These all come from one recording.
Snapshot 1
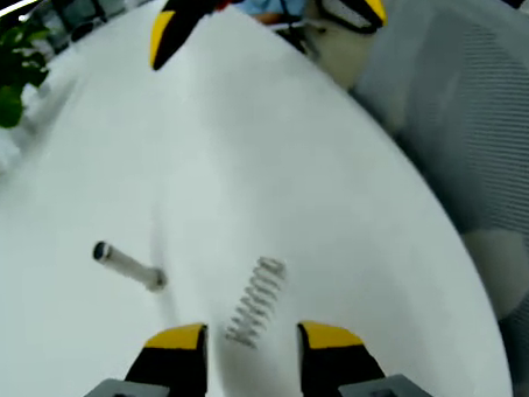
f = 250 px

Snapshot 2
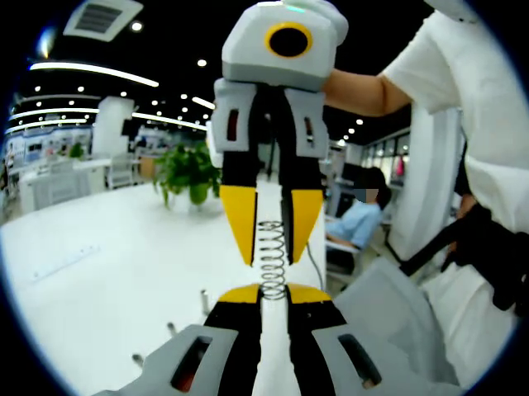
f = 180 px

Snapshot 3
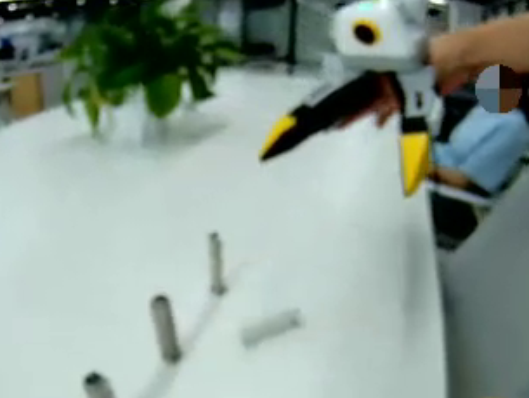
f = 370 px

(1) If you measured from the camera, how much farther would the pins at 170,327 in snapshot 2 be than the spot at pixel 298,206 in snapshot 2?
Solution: Roughly 53 mm.
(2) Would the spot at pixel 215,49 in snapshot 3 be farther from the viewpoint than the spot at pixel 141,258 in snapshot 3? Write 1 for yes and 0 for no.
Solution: 1
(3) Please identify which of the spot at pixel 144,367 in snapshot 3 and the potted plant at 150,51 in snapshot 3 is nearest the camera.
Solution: I'd say the spot at pixel 144,367 in snapshot 3.
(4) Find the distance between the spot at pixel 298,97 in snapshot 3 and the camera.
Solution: Looks like 1233 mm.
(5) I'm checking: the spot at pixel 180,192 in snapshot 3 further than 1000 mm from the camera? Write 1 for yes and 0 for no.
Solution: 0
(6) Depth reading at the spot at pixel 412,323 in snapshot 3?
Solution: That's 292 mm.
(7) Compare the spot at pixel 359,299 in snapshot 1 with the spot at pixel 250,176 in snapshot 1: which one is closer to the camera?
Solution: Going with the spot at pixel 359,299 in snapshot 1.
